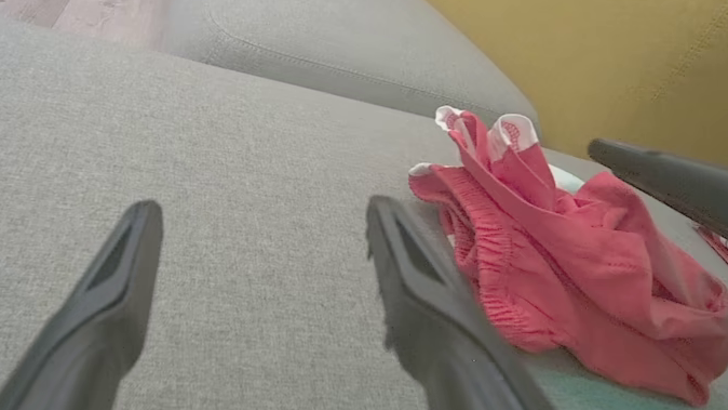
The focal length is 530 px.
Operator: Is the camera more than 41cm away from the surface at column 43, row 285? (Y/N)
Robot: N
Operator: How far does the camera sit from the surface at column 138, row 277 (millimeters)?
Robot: approx. 81mm
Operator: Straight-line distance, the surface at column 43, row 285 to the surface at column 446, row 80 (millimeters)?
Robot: approx. 672mm
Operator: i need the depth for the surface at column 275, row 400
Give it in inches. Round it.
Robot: approx. 8in
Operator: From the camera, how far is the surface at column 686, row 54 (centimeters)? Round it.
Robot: approx. 77cm
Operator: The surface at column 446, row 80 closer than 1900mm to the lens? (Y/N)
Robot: Y
